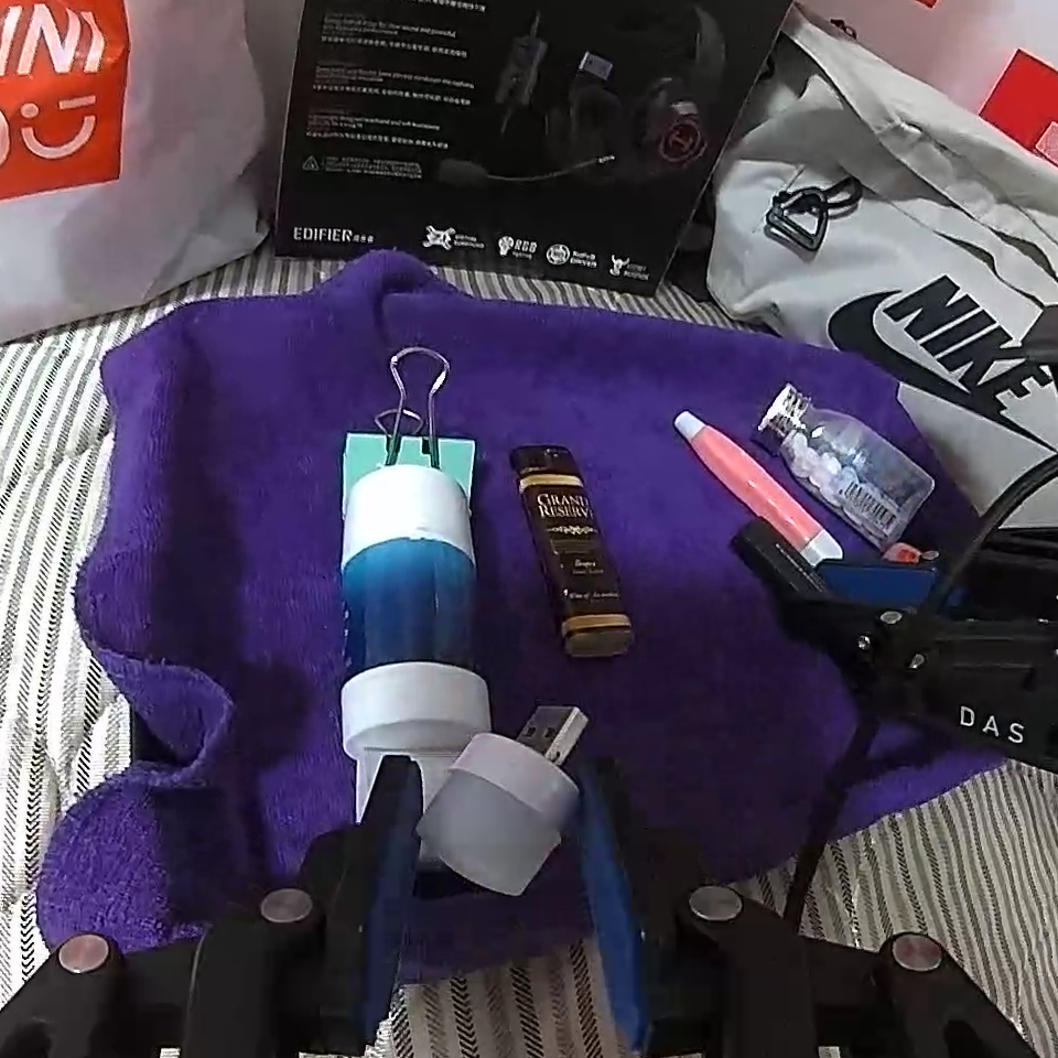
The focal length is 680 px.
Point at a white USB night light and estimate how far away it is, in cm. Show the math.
Location: (500, 808)
Edges: (460, 756), (567, 822)
Apparent size = √((567 − 460)² + (822 − 756)²) = 126 px
Physical size ≈ 2.1 cm
Depth = focal length × physical size / apparent size = 680 × 2.1 / 126 = 11.3 cm
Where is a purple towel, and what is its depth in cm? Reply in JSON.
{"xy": [729, 698], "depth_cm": 20.3}
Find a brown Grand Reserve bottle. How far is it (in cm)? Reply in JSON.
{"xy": [570, 551], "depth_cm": 20.7}
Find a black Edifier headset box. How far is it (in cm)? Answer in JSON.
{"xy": [541, 49], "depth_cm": 21.3}
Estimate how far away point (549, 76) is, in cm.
22.5
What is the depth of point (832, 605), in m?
0.204
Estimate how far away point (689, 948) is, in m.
0.074
